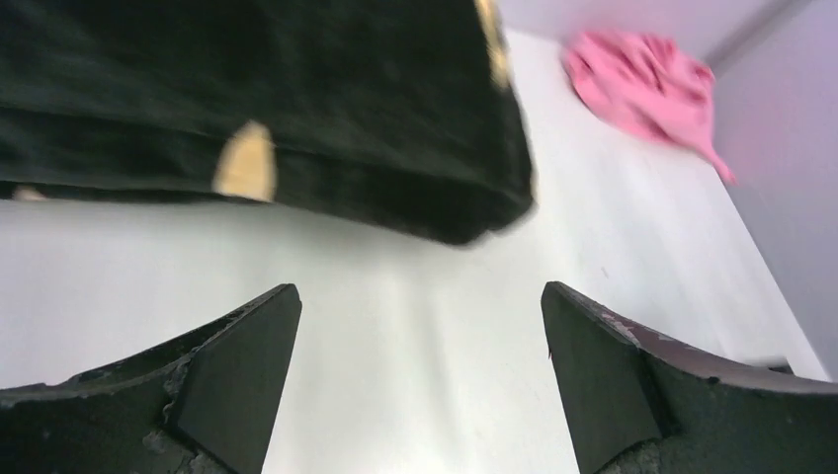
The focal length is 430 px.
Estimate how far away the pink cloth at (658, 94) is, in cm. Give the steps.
True size ≈ 14.4 cm
Endpoints: (638, 136), (681, 51)
Size in pixels = √((681 − 638)² + (136 − 51)²) = 95 px
Distance from the camera = focal length × true size / size in pixels = 430 × 14.4 / 95 = 65.2 cm
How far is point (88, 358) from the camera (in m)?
0.273
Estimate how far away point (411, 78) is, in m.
0.257
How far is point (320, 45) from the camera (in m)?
0.244
